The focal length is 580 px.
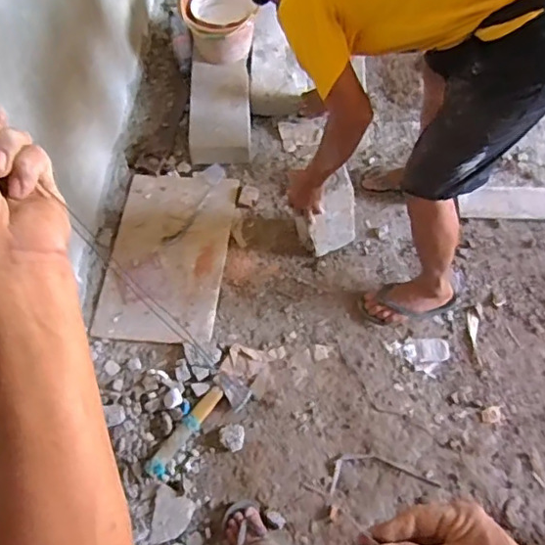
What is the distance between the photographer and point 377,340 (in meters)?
1.685

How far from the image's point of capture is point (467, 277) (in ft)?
5.651

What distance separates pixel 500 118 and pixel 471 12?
0.199 metres

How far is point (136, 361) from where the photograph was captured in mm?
1603

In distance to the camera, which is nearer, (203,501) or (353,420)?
(203,501)

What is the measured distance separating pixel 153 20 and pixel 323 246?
3.737 feet

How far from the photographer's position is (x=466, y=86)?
1.095m

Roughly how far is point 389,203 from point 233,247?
1.723ft

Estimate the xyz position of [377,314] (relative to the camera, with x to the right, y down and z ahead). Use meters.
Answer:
(0.307, 0.123, 1.697)

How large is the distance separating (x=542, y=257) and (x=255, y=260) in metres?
0.852

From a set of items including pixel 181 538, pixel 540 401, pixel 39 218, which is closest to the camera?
pixel 39 218

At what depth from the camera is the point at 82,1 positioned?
5.273ft

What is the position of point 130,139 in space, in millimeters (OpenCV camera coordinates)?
(-478, -448, 1960)

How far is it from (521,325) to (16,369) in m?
1.564

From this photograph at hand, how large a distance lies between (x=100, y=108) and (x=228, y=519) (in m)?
1.231

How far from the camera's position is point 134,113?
2.027m

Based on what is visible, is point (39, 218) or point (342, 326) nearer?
point (39, 218)

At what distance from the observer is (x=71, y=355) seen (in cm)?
36.3

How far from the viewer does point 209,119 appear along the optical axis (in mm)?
1904

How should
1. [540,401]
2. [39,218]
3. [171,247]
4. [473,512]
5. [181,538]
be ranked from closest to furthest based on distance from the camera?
[39,218], [473,512], [181,538], [540,401], [171,247]

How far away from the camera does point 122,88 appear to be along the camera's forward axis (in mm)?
1962

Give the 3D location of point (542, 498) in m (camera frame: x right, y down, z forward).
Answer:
(0.664, 0.556, 1.419)

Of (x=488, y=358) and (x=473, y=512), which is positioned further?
(x=488, y=358)
